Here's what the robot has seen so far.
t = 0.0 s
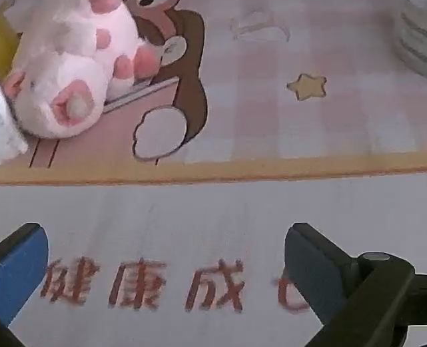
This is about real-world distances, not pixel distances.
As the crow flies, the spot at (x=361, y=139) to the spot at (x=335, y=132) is 0.016m.
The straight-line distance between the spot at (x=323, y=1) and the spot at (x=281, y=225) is 0.212m.
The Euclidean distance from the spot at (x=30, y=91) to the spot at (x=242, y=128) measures 0.126m.
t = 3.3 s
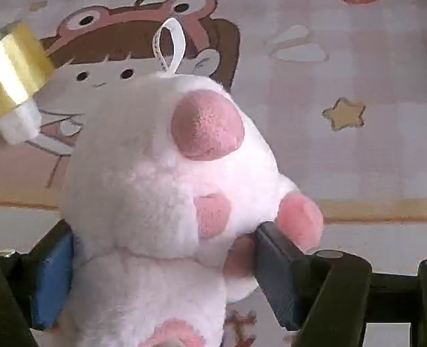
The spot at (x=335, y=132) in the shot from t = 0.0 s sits 0.280m from the camera.
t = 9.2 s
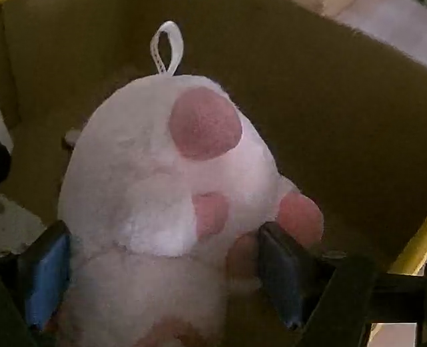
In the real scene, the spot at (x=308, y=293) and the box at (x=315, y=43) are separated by 0.159m, point to point.
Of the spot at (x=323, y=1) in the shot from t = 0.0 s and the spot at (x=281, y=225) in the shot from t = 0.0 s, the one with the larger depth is the spot at (x=323, y=1) in the shot from t = 0.0 s.
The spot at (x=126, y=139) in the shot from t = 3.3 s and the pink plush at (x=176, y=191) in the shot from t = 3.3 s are 0.019m apart.
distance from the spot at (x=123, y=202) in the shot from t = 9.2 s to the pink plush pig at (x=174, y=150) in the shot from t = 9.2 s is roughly 0.018m
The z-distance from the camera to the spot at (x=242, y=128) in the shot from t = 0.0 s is 0.292m.
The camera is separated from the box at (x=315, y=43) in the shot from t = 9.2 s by 0.227m.
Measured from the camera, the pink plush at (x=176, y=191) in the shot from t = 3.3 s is 0.119m away.
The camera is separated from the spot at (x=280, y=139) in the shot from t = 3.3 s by 0.279m.
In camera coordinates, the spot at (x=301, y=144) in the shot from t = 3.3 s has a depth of 0.274m.
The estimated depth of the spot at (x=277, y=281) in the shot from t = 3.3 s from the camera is 0.109m.
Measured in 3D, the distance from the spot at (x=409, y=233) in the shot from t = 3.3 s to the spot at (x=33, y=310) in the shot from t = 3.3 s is 0.185m.
